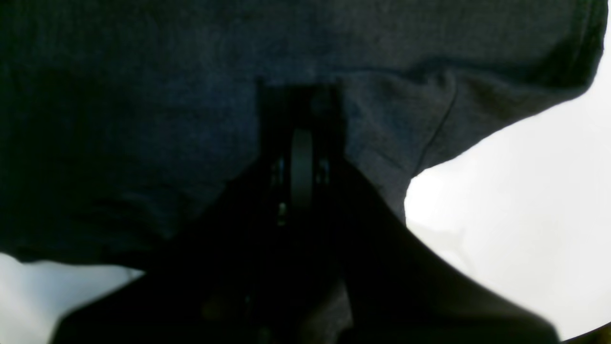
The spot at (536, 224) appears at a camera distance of 0.162 meters.
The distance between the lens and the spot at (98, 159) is 0.114 meters.
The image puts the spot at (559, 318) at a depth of 0.202 meters.
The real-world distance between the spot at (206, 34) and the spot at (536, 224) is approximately 0.211 meters.
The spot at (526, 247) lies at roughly 0.169 meters from the camera.
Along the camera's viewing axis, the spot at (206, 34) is 0.101 meters out.
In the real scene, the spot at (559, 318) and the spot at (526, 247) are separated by 0.093 meters, point to point.
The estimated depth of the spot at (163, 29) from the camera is 0.102 meters.
